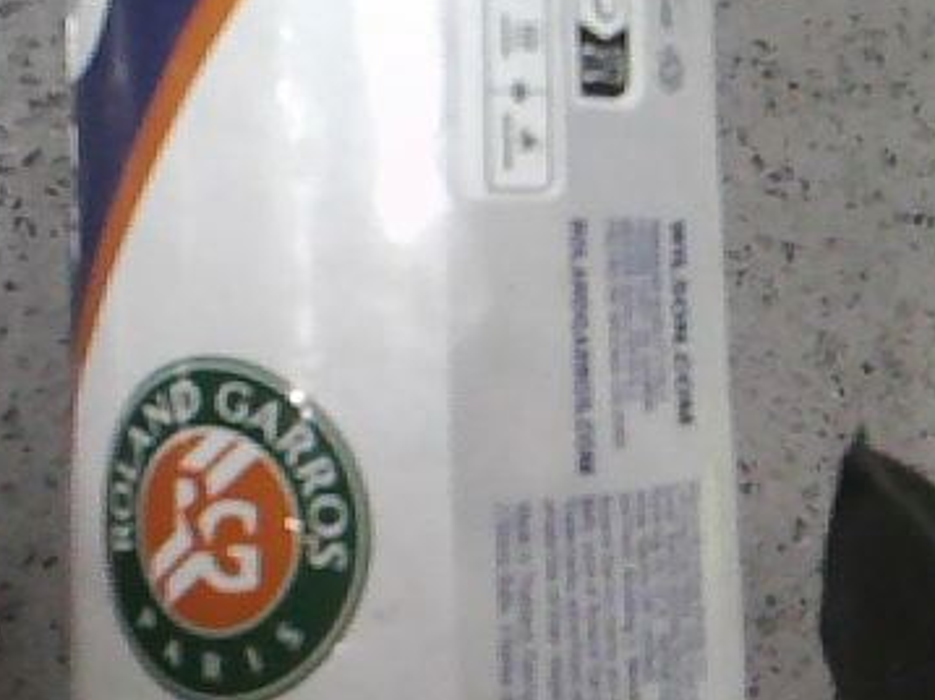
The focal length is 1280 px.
Determine how far the end effector tips are from the can @ <411, 615>.
=> Approx. 0.013 m.
